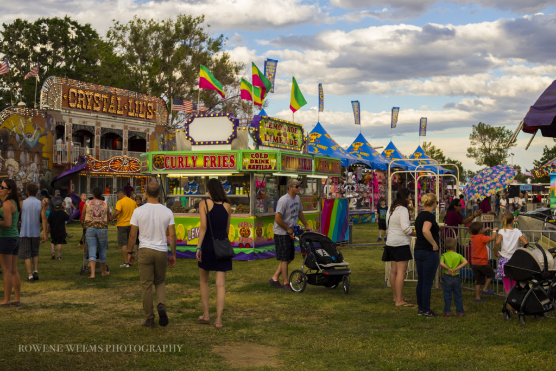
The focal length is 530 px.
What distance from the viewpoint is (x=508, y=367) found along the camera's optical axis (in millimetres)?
5117

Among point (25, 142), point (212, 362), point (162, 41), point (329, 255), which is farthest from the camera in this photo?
point (162, 41)

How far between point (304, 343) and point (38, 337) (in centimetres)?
308

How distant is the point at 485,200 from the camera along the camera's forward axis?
17391 mm

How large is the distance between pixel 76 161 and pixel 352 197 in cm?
1572

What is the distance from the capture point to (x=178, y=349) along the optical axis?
225 inches

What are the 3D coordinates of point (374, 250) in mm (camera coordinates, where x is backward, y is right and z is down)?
(-15688, 2887, 1925)

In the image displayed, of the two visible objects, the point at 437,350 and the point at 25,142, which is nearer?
the point at 437,350

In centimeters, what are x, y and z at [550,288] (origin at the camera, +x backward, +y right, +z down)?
(-676, 350, 132)

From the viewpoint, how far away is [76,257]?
1381 cm

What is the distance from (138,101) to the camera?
34.3 m

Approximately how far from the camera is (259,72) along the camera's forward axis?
1588cm

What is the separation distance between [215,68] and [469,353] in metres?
39.0

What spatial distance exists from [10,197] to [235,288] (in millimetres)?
4012

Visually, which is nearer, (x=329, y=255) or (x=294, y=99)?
(x=329, y=255)

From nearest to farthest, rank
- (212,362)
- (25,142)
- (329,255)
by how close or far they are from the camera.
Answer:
(212,362) < (329,255) < (25,142)

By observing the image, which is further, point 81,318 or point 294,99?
point 294,99

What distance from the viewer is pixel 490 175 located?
14.9m

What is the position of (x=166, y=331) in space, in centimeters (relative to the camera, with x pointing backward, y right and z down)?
(-653, -138, 180)

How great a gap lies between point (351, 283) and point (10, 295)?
5.86 metres

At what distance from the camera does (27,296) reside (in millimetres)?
8609

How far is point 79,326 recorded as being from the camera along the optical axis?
6.73 metres

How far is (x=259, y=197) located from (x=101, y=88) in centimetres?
2096
